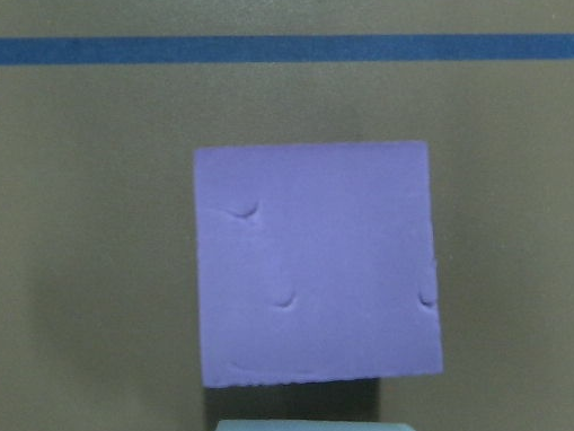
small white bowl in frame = NO
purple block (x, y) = (316, 261)
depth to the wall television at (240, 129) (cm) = no wall television in this image
